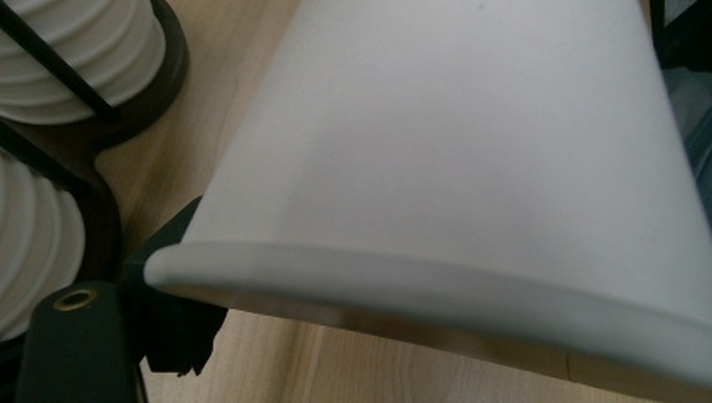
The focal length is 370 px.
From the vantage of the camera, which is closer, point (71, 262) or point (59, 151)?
point (71, 262)

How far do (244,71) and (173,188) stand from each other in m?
0.076

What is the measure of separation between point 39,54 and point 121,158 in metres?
0.059

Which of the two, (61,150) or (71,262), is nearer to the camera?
(71,262)

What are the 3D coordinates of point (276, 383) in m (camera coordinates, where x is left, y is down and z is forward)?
(0.034, 0.077, 0.154)

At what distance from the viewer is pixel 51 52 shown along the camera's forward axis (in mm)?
129

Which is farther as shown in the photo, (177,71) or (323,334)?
(177,71)

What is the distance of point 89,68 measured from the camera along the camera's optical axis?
14.7cm

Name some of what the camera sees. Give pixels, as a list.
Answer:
- cup (469, 151)

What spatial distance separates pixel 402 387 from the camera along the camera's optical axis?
0.526 feet

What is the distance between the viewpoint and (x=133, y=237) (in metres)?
0.165

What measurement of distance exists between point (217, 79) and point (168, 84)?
0.025m

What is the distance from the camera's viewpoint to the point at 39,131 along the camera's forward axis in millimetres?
163

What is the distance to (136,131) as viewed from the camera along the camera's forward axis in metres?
0.178

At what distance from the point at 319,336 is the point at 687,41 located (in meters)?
0.281

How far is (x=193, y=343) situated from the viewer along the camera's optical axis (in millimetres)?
76

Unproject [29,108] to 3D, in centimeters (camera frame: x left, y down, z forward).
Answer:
(13.8, -4.0, 15.3)

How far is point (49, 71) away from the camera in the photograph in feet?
0.438
